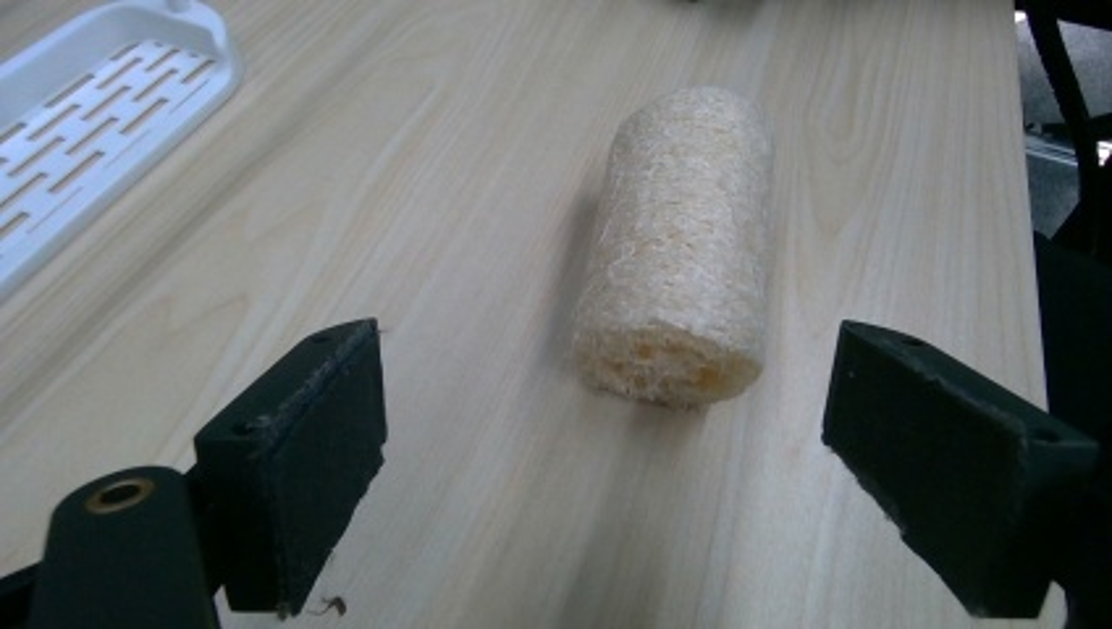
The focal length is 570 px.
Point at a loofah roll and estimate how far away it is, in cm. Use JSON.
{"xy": [670, 313], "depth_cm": 12.2}
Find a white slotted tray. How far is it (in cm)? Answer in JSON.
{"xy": [116, 85], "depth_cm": 22.2}
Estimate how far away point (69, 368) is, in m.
0.161
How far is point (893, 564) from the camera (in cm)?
14.3
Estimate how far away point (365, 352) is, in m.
0.088
